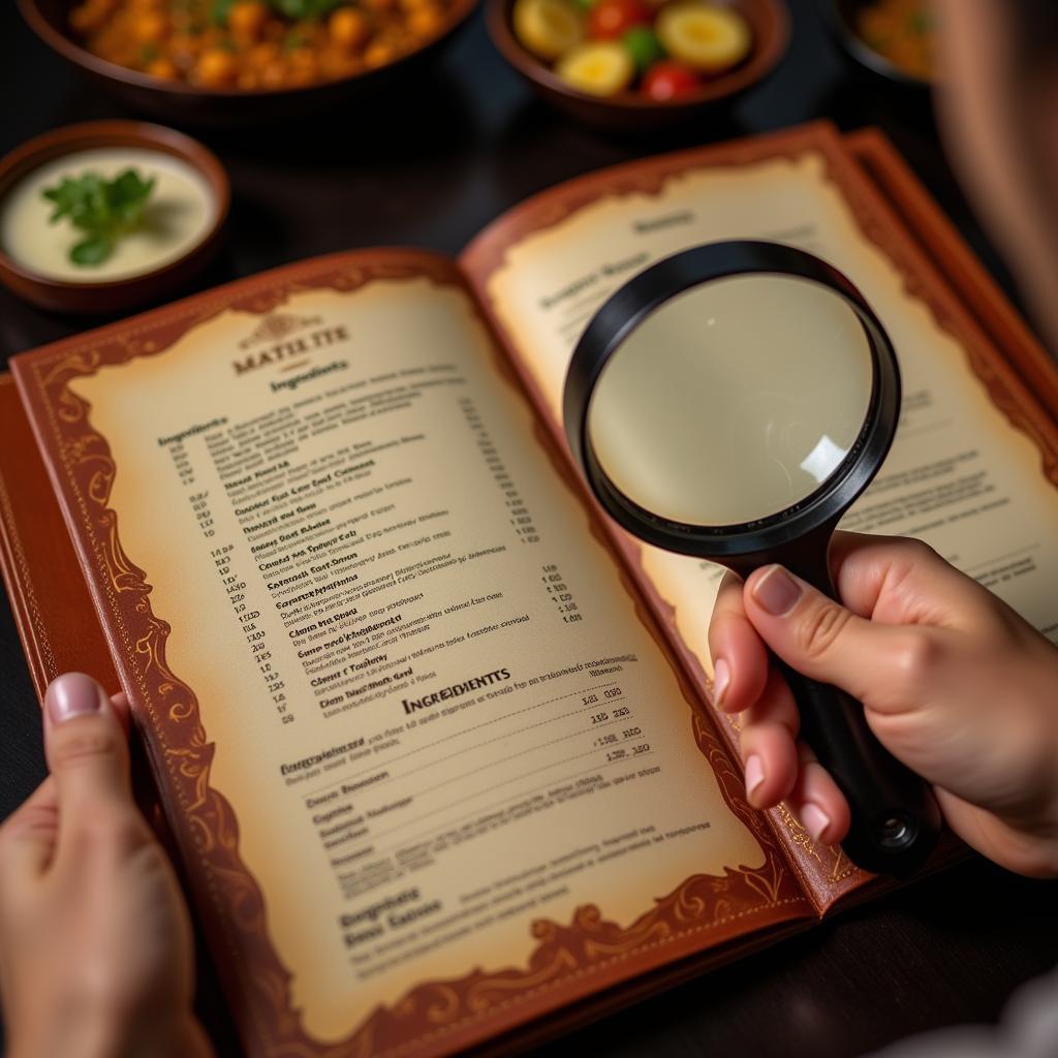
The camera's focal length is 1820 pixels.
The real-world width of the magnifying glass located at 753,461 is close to 96 mm.
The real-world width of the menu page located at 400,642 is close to 159 mm.
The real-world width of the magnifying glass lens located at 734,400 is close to 75 mm.
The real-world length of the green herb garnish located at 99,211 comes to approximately 43 mm.
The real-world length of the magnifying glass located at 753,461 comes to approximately 206 mm.
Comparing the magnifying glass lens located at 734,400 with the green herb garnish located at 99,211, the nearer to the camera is the magnifying glass lens.
